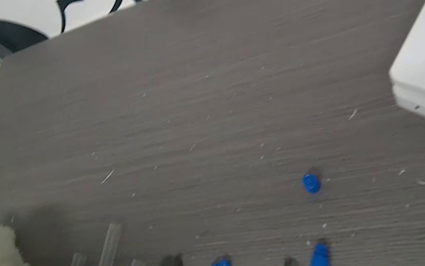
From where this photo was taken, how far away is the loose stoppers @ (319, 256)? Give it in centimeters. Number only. 32.1
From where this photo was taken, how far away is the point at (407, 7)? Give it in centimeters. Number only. 36.8
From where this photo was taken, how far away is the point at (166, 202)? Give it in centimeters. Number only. 44.8
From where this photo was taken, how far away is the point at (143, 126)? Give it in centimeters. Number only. 52.4
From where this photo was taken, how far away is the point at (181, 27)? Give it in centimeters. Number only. 57.9
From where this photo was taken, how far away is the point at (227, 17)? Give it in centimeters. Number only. 52.8
